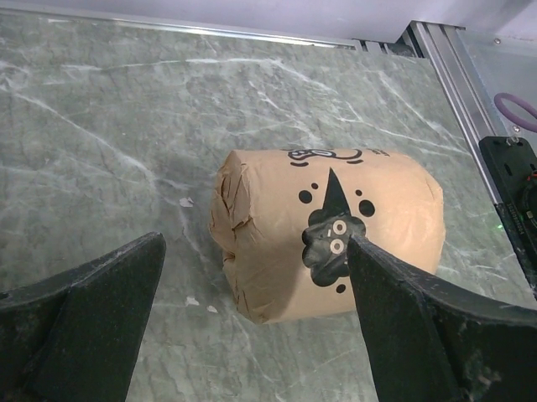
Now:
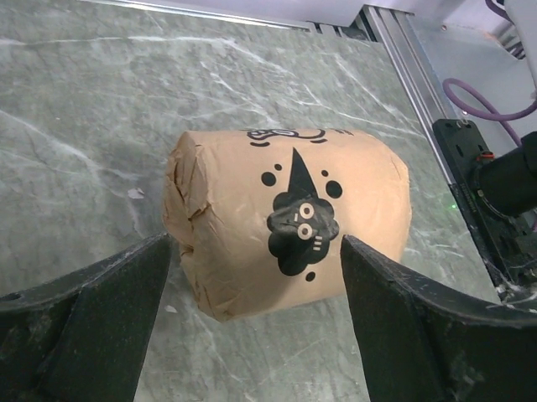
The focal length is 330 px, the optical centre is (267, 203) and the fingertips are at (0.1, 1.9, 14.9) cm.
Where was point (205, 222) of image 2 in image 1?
[247, 233]
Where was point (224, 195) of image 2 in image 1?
[264, 210]
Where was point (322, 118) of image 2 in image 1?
[363, 135]
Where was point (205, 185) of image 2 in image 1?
[248, 200]
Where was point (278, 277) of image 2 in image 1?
[310, 287]
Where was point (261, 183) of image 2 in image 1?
[298, 201]
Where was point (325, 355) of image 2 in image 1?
[355, 366]
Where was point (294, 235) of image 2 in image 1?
[326, 249]
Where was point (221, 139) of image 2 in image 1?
[264, 159]
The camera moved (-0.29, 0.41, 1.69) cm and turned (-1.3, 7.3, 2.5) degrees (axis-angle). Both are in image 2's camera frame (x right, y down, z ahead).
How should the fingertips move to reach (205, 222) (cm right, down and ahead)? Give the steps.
Same point in image 1: (247, 233)
Lens distortion: small
Without the rotation = (247, 233) rotated by (1.3, -7.3, -2.5) degrees = (206, 228)
Parallax in y = 228 - 222 = 6 px, too small to triangulate
Estimated depth ≈ 15.2 cm
Right of the camera = (x - centre x) * depth / focal length = (205 - 267) * 15.2 / 330 = -2.9 cm
Down from the camera = (y - centre y) * depth / focal length = (222 - 203) * 15.2 / 330 = 0.9 cm
Offset = (right, down, depth) - fingertips = (-2.9, 0.9, 15.2) - (0.1, 1.9, 14.9) = (-3.0, -1.0, 0.3) cm
Between the fingers? maybe
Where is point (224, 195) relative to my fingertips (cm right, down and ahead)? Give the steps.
Same point in image 1: (264, 210)
Lens distortion: small
Without the rotation = (264, 210) rotated by (1.3, -7.3, -2.5) degrees = (222, 204)
Parallax in y = 204 - 195 = 9 px, too small to triangulate
Estimated depth ≈ 15.2 cm
Right of the camera = (x - centre x) * depth / focal length = (224 - 267) * 15.2 / 330 = -2.0 cm
Down from the camera = (y - centre y) * depth / focal length = (195 - 203) * 15.2 / 330 = -0.4 cm
Offset = (right, down, depth) - fingertips = (-2.0, -0.4, 15.2) - (0.1, 1.9, 14.9) = (-2.1, -2.3, 0.3) cm
Between the fingers? no
